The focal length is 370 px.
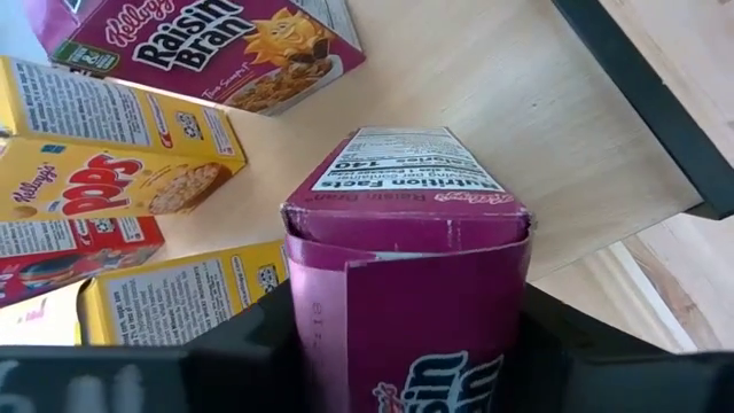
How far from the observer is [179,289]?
146 millimetres

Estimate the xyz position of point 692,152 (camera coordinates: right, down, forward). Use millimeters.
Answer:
(105, -19, 119)

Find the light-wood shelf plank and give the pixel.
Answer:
(504, 126)

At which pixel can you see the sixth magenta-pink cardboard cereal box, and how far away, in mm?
[408, 270], 53 mm

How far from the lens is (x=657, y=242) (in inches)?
10.67

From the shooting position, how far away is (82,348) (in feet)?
0.114

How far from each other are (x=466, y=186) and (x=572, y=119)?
12.4 centimetres

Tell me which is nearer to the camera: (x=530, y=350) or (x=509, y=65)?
(x=530, y=350)

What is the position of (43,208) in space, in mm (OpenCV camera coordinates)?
(-165, -1, 185)

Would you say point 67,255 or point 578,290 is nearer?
point 67,255

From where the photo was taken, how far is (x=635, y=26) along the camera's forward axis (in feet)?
0.891

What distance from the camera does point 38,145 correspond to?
0.147 m

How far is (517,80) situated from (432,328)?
6.00 inches

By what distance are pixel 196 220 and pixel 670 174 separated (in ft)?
0.912

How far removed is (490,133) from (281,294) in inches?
5.44

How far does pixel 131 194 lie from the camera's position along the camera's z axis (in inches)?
8.27

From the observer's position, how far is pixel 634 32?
0.272m

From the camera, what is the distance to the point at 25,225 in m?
0.215

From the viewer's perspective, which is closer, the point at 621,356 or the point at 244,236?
the point at 621,356
